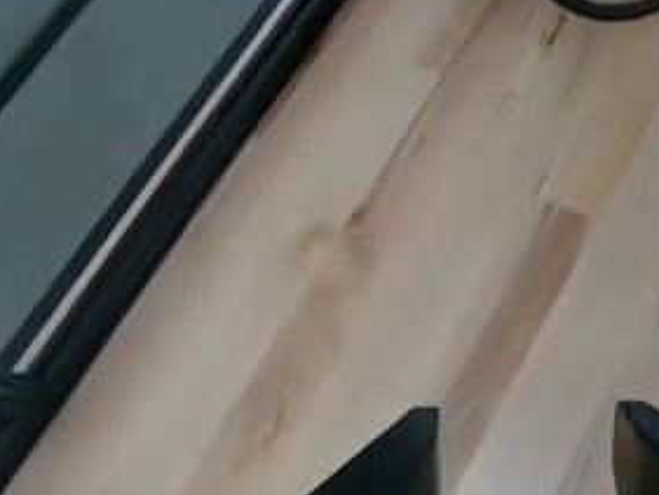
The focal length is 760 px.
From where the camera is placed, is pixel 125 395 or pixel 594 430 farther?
pixel 125 395

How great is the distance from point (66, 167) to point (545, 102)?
152.5 centimetres

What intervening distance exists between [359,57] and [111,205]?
4.226 ft

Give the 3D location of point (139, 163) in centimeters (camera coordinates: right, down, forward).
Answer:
(-39.6, -17.7, 173.2)

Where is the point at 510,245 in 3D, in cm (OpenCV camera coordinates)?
(10.0, -0.1, 41.0)

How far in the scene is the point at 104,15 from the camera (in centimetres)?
199.7

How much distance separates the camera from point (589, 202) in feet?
1.33

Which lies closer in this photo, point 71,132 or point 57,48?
point 71,132

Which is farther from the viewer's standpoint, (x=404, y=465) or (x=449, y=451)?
(x=449, y=451)

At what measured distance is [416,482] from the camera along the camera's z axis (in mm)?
78

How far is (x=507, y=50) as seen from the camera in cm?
47.2

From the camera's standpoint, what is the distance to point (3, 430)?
442 millimetres

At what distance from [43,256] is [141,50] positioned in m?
0.54

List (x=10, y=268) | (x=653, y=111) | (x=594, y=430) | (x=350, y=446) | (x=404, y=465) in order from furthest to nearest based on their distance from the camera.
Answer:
(x=10, y=268)
(x=653, y=111)
(x=350, y=446)
(x=594, y=430)
(x=404, y=465)

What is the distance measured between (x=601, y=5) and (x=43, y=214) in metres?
1.52

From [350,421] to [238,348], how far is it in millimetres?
82

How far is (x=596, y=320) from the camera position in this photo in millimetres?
374

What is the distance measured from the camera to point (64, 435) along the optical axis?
17.61 inches

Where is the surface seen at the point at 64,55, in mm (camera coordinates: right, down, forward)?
(-620, -455, 1976)

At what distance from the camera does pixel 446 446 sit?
370mm

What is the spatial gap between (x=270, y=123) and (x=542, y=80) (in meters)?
0.17

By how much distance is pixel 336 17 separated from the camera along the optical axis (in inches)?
20.89

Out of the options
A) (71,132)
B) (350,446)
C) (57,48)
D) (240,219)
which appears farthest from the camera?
(57,48)
